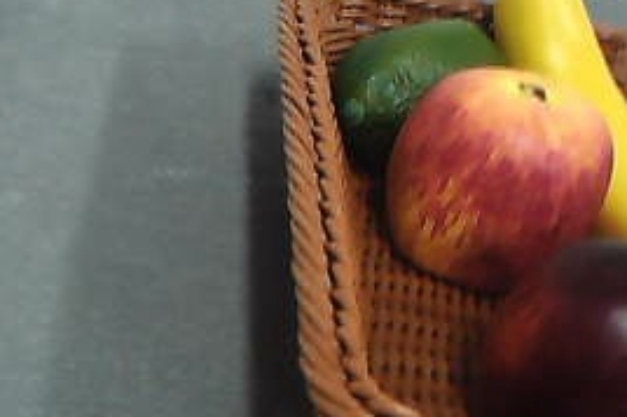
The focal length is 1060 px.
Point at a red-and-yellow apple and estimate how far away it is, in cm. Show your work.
Location: (504, 153)
Edge pixels: (456, 279), (538, 75)
Size in the image = √((538 − 456)² + (279 − 75)²) = 220 px
Actual size ≈ 7.1 cm
Depth = focal length × actual size ÷ size in the image = 1060 × 7.1 ÷ 220 = 34.2 cm
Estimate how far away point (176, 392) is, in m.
0.304
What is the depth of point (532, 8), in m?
0.411
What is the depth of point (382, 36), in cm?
40.5
